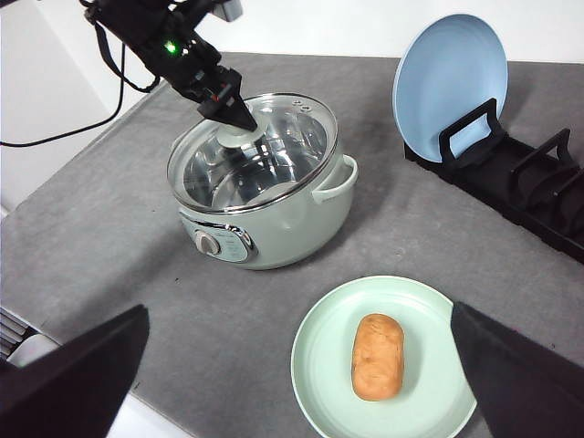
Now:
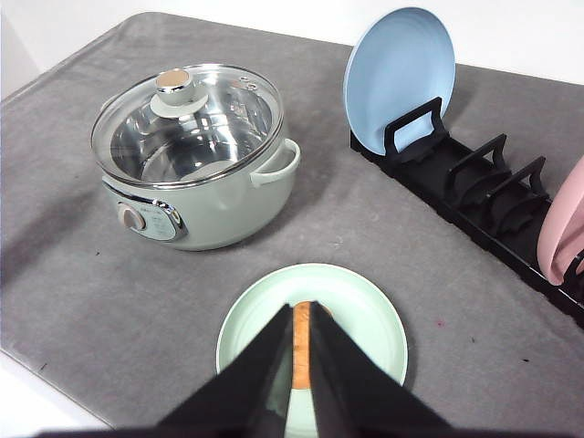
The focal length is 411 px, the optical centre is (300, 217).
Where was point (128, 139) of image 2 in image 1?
[198, 171]
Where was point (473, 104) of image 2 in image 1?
[531, 101]
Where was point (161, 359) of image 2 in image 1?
[240, 374]
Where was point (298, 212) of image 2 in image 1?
[358, 226]
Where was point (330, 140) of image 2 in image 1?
[384, 153]
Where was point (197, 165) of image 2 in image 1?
[260, 189]
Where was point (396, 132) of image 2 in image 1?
[451, 138]
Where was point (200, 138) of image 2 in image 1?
[261, 163]
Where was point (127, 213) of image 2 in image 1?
[203, 239]
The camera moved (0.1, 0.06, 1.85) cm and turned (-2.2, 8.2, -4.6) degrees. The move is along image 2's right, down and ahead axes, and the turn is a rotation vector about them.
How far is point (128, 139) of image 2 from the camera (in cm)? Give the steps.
Match in image 1: (198, 171)
Lens distortion: small
Corrected for the turn = (198, 171) rotated by (2.2, -8.2, 4.6) degrees = (137, 141)
Shift in x = 137 - 128 = 9 px, too small to triangulate
Depth by eye: about 56.3 cm
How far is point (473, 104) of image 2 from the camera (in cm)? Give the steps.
Match in image 1: (531, 101)
Lens distortion: small
Corrected for the turn = (531, 101) rotated by (2.2, -8.2, 4.6) degrees = (469, 108)
Shift in x = 469 - 473 = -4 px, too small to triangulate
Depth by eye: about 70.5 cm
